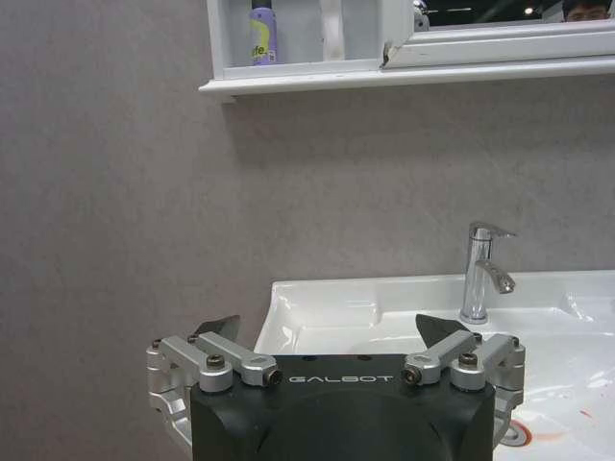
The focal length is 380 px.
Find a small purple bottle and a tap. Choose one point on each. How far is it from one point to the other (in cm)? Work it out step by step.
Small purple bottle: at (263, 29), depth ≈ 61.3 cm
Tap: at (481, 269), depth ≈ 67.4 cm
Gap in the image plane ≈ 55.3 cm
Depth gap = 67.4 − 61.3 = 6.1 cm
Straight-line distance = √(gap in the image plane² + depth gap²) = √(55.3² + 6.1²) = 55.6 cm
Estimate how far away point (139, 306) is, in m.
0.817
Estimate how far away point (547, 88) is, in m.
0.682
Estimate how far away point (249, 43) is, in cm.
68.3
